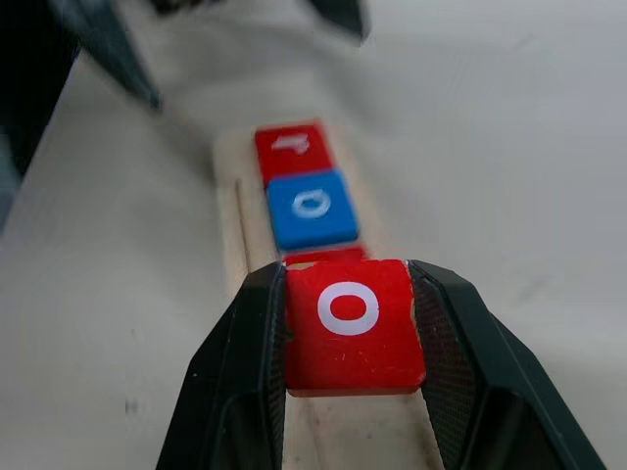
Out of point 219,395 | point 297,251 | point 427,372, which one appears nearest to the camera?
point 219,395

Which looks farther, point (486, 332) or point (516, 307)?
point (516, 307)

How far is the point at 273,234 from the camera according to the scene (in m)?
0.139

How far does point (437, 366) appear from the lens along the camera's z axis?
0.075 meters

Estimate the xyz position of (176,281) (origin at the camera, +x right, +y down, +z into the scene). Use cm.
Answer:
(-4.8, 1.7, 14.0)

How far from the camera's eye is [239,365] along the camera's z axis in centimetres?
6.3

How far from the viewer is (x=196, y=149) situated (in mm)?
176

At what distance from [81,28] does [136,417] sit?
0.368ft

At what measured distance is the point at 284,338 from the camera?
84mm

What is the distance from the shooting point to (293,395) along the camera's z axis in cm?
8.4

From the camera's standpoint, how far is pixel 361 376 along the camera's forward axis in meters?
0.081

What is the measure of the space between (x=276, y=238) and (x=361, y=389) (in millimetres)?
67

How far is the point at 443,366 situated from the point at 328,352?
2.4 centimetres

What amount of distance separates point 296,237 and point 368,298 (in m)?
0.050

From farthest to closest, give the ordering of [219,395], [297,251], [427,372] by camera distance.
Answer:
[297,251]
[427,372]
[219,395]

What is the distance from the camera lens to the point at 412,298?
0.295 ft

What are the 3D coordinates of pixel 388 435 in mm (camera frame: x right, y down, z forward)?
(23, 57, 109)

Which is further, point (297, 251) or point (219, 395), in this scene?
point (297, 251)

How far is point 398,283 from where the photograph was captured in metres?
0.092

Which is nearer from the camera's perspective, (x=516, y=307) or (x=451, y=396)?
(x=451, y=396)

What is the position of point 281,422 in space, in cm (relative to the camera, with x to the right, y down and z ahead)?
(-0.5, 3.6, 7.3)

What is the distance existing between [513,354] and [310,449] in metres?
0.067

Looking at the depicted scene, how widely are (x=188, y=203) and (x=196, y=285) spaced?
0.125 feet
